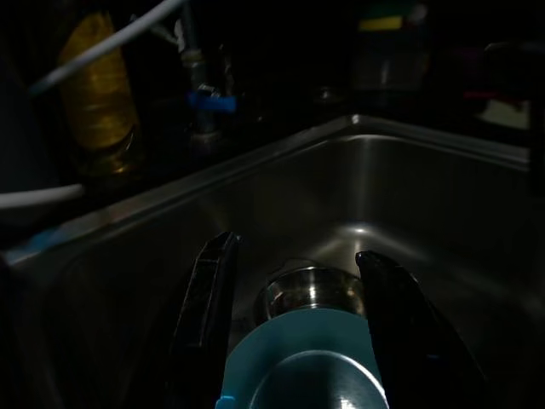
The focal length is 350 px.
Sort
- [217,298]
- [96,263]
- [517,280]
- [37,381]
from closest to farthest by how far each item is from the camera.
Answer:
1. [217,298]
2. [37,381]
3. [96,263]
4. [517,280]

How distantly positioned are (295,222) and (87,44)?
33.3cm

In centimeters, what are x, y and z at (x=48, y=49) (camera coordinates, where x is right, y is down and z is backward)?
(-21.9, -14.5, -33.0)

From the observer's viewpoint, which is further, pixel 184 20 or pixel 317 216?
pixel 317 216

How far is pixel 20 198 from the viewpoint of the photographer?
26.5 cm

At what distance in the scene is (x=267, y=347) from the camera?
34.8cm

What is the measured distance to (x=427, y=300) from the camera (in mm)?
87

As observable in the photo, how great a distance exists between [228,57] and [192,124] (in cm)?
11.0

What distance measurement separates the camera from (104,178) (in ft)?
1.247

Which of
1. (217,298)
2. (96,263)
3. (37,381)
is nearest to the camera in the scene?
(217,298)

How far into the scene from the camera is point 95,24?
345 mm

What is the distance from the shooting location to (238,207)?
43.4cm

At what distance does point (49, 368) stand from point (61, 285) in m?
0.095

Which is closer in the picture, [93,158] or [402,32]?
[93,158]

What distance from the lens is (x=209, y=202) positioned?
406mm

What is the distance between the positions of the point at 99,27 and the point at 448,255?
53.1cm

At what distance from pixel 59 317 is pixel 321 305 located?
280mm

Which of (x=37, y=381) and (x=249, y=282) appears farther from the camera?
(x=249, y=282)

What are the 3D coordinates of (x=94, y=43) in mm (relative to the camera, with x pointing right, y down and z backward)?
(-185, -160, -349)

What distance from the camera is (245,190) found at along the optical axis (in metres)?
0.436

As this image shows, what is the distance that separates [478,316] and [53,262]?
49.0 cm

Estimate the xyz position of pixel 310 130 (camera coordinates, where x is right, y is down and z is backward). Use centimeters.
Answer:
(5.0, -10.4, -51.0)

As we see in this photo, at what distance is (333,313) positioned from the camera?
0.354 meters
